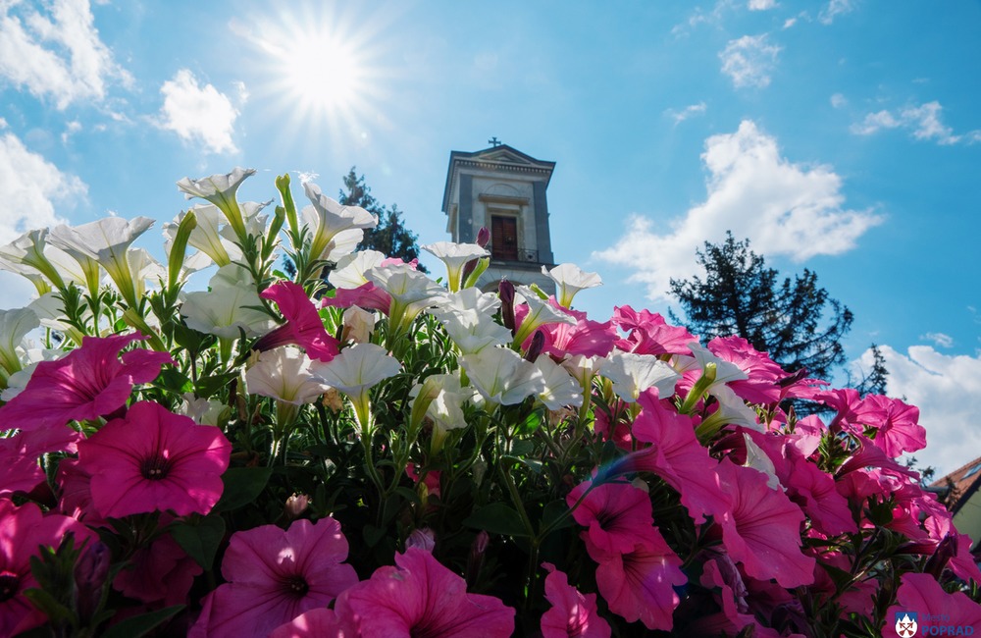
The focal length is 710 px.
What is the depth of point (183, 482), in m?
0.335
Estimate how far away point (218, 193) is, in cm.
46.1
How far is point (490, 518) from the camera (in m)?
0.378
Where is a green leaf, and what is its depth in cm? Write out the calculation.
Pixel: (497, 520)
Opposite edges: (467, 516), (527, 529)
Span in pixels = √((527 - 467)² + (529 - 516)²) = 61 px
Actual span ≈ 3.3 cm
Distance = focal length · actual span / span in pixels = 710 · 3.3 / 61 = 38.4 cm
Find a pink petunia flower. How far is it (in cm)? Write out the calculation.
Pixel: (155, 462)
Opposite edges: (78, 464), (228, 462)
Span in pixels = √((228 - 78)² + (464 - 462)²) = 150 px
Actual span ≈ 7.2 cm
Distance = focal length · actual span / span in pixels = 710 · 7.2 / 150 = 34.1 cm
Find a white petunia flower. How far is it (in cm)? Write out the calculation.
Pixel: (106, 246)
Opposite edges: (57, 226), (131, 271)
Span in pixels = √((131 - 57)² + (271 - 226)²) = 87 px
Actual span ≈ 5.2 cm
Distance = focal length · actual span / span in pixels = 710 · 5.2 / 87 = 42.4 cm
